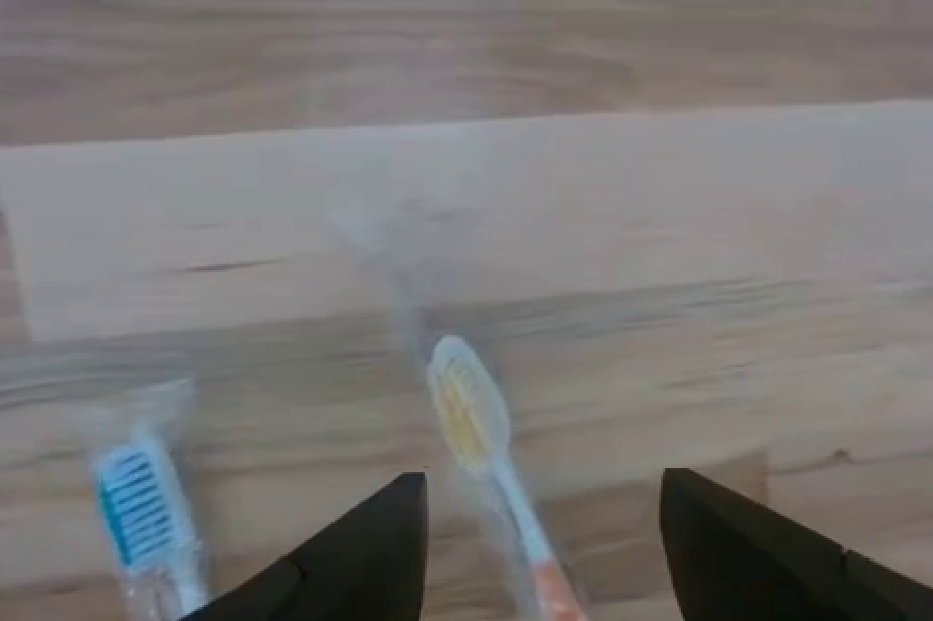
### hand lined up w/ the toothbrush seen at (136, 474) to within 40 millimetres?
A: Yes
B: No
B: No

